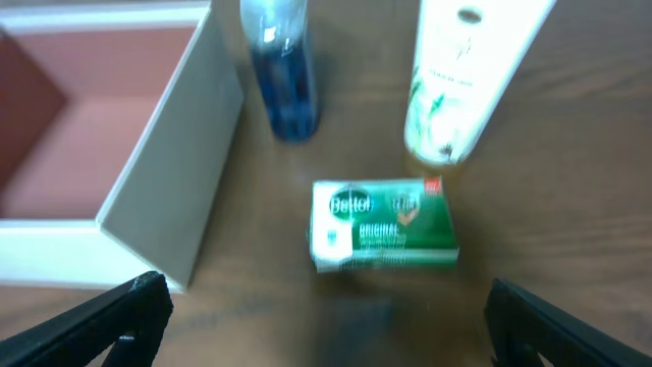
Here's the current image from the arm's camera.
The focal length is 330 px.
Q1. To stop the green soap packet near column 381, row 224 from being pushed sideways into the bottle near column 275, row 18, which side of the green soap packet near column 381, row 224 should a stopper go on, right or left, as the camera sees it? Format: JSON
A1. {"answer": "left"}

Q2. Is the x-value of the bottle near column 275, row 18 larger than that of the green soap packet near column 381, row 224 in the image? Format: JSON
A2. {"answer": "no"}

